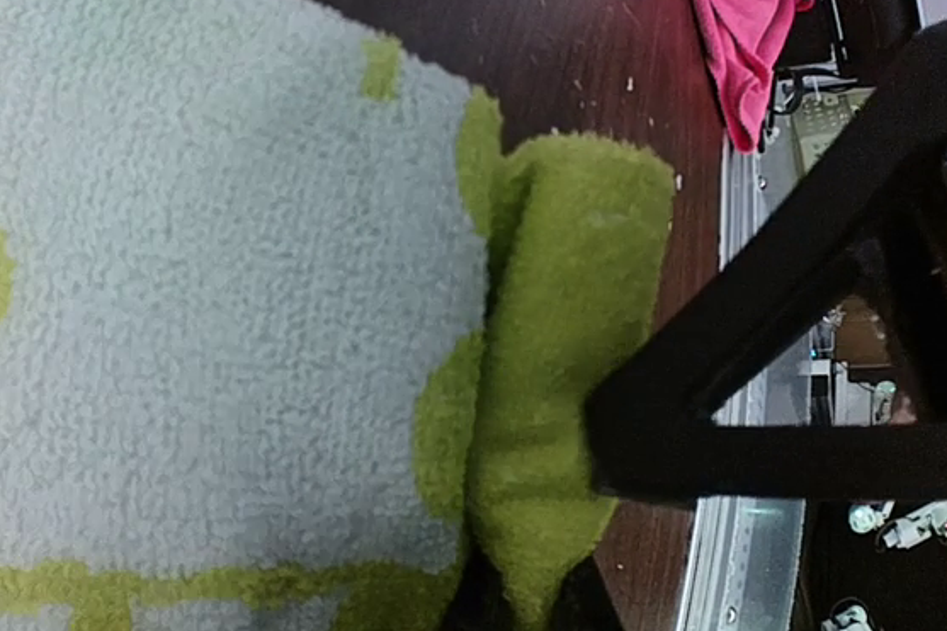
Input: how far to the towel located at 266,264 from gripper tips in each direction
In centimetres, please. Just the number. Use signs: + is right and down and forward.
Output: -2.6, -6.6, -1.6
